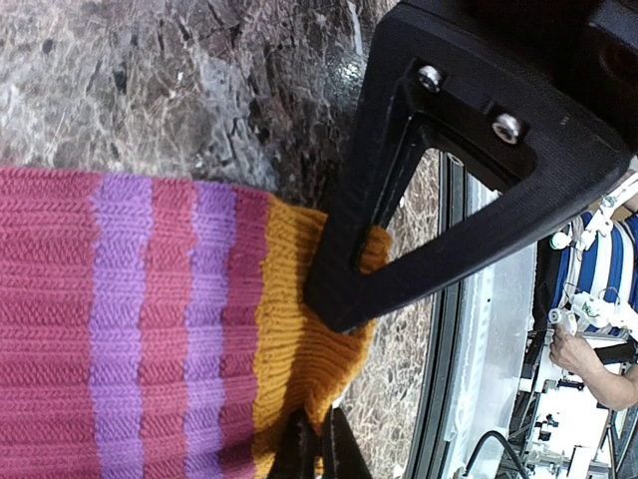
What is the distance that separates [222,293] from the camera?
0.225 feet

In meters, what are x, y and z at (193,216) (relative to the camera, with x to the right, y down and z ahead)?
(-0.023, -0.005, 0.064)

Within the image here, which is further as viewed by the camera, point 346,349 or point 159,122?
point 346,349

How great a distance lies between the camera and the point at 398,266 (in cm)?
7.4

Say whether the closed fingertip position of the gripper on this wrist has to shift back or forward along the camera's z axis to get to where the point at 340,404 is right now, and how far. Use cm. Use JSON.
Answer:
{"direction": "forward", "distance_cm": 2.0}

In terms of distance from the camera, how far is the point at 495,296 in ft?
0.89

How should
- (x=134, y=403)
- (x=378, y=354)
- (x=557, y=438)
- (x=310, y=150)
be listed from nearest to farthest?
(x=134, y=403), (x=310, y=150), (x=378, y=354), (x=557, y=438)

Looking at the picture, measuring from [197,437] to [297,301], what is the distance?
41 millimetres

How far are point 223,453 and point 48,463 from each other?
0.04 metres

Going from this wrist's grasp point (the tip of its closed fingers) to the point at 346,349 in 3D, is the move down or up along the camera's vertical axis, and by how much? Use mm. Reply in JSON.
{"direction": "up", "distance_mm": 25}

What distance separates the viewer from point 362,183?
3.11 inches

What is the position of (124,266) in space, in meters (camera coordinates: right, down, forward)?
(-0.033, 0.005, 0.054)

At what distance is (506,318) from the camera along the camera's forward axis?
0.33 m

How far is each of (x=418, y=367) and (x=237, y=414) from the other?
118 millimetres

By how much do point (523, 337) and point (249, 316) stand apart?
23.00 inches

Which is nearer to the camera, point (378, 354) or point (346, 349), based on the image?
point (346, 349)

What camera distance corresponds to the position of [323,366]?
0.09m

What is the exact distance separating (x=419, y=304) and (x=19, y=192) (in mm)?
155

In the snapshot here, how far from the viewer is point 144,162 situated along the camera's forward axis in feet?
0.20

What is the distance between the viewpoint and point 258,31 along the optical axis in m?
0.08

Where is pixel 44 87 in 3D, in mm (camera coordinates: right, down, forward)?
(-48, -28, 45)

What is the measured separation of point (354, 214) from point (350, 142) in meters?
0.02

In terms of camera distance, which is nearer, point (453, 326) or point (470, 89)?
point (470, 89)

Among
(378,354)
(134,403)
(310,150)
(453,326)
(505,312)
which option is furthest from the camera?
(505,312)

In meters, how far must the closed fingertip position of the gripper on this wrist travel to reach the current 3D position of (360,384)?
0.03

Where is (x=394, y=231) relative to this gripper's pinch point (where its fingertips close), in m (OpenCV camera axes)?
(0.031, -0.058, 0.042)

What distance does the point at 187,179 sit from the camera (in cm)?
7.0
